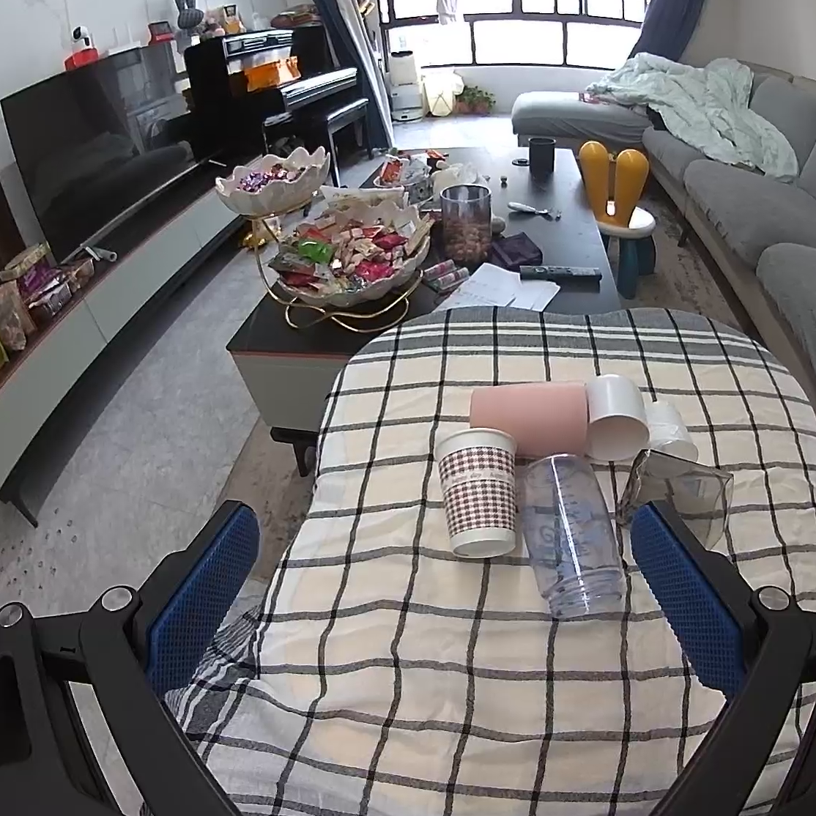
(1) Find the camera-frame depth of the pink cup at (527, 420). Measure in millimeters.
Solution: 396 millimeters
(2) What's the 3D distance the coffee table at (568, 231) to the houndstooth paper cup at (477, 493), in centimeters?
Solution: 81.9 centimeters
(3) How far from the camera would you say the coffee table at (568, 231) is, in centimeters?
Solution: 99.0 centimeters
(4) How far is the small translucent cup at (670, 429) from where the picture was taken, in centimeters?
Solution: 38.6 centimeters
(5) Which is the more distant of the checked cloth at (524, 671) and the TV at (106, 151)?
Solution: the TV
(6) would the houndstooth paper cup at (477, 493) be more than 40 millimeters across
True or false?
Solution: true
